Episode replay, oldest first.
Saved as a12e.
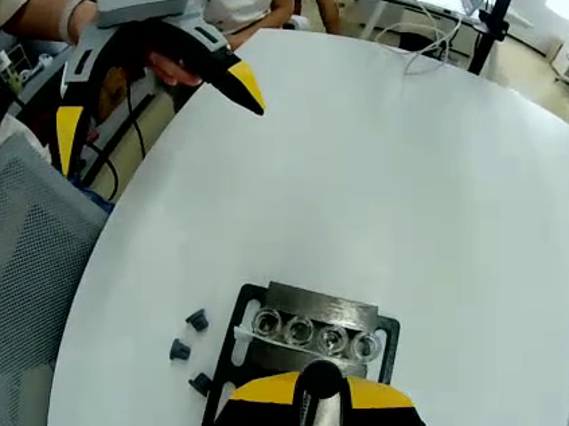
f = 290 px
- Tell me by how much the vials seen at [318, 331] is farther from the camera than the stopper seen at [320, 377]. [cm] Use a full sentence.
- Relative to the camera, the vials seen at [318, 331] are deeper than the stopper seen at [320, 377] by 6.5 cm.
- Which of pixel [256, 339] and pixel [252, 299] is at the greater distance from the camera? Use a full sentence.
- Out of pixel [256, 339] and pixel [252, 299], the one further from the camera is pixel [252, 299].
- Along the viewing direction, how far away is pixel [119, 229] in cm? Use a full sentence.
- The range from the camera to pixel [119, 229] is 27.7 cm.
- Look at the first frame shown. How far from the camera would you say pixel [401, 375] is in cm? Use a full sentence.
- Pixel [401, 375] lies at roughly 19.0 cm from the camera.
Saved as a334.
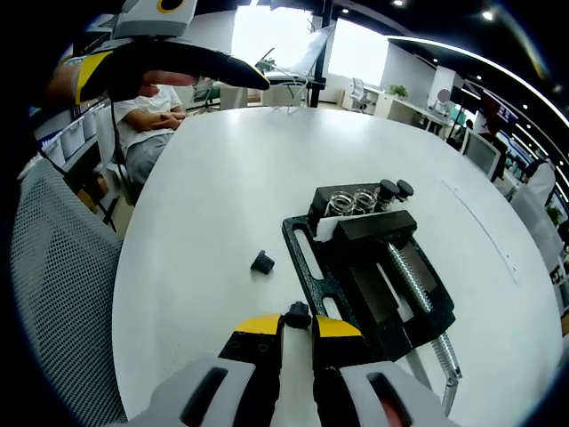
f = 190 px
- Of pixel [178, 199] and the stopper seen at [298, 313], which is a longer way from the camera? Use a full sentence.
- Of the two, pixel [178, 199] and the stopper seen at [298, 313], the farther is pixel [178, 199].
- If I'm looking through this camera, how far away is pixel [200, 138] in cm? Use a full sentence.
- Measured from the camera, pixel [200, 138] is 31.6 cm away.
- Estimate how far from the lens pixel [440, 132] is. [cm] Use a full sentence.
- Looking through the camera, pixel [440, 132] is about 226.1 cm away.
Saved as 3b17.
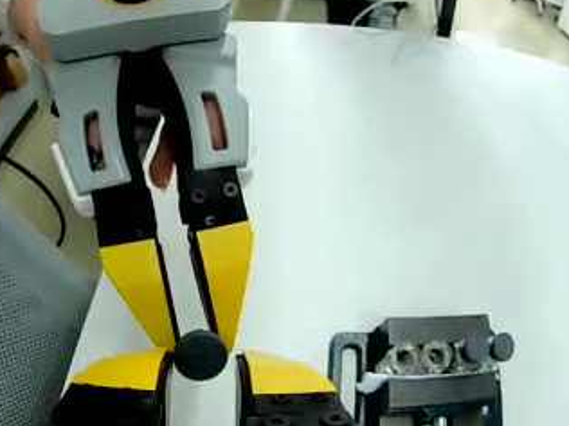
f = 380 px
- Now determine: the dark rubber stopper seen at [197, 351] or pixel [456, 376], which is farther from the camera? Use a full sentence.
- In this photo, of the dark rubber stopper seen at [197, 351] and pixel [456, 376], the more distant one is pixel [456, 376].
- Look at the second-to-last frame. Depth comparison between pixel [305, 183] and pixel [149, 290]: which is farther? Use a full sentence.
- As for pixel [305, 183] and pixel [149, 290], the farther away is pixel [305, 183].
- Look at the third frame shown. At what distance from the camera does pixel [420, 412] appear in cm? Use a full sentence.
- The depth at pixel [420, 412] is 20.6 cm.
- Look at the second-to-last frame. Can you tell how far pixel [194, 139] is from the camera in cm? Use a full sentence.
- Judging by eye, pixel [194, 139] is 31.3 cm from the camera.
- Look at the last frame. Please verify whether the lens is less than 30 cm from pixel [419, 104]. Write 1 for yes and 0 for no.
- 0
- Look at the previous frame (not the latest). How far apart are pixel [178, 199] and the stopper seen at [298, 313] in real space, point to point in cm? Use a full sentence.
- The Euclidean distance from pixel [178, 199] to the stopper seen at [298, 313] measures 18.1 cm.
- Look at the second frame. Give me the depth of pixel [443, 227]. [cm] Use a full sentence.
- Pixel [443, 227] lies at roughly 20.7 cm from the camera.
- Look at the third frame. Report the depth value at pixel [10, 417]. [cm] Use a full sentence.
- The estimated depth of pixel [10, 417] from the camera is 20.7 cm.
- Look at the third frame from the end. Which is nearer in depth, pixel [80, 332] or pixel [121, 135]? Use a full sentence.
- Of pixel [80, 332] and pixel [121, 135], the one in front from the camera's view is pixel [80, 332].
